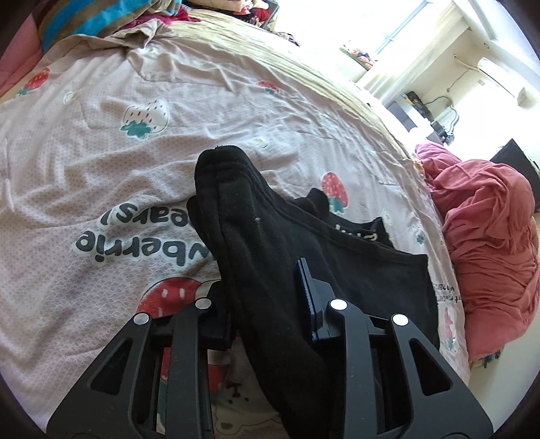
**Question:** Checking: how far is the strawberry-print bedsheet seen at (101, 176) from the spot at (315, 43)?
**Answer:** 2650mm

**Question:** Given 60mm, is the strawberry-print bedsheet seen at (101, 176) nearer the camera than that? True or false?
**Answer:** false

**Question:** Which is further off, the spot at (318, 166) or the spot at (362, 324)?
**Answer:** the spot at (318, 166)

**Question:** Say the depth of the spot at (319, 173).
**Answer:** 310mm

